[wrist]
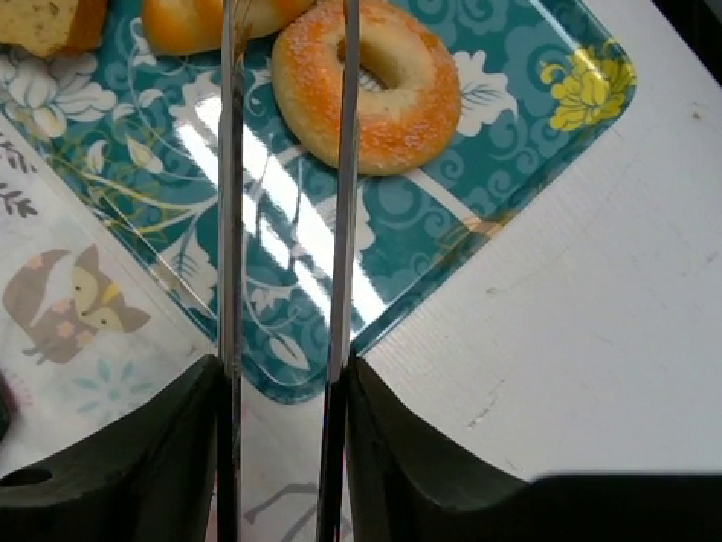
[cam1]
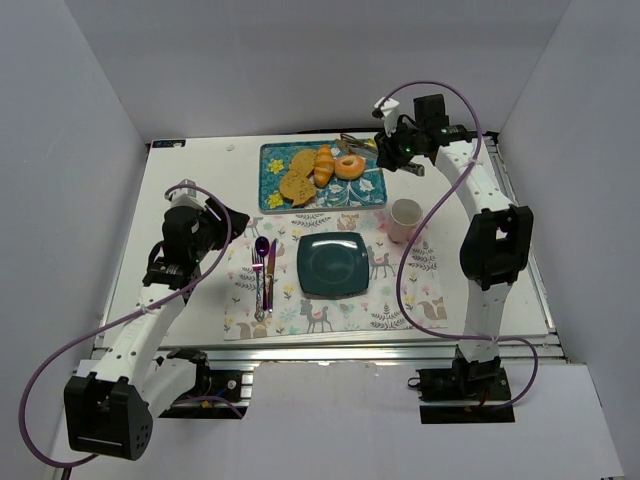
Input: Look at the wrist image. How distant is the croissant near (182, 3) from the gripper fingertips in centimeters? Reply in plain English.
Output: approx 21.0 centimetres
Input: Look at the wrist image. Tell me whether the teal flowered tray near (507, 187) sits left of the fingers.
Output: No.
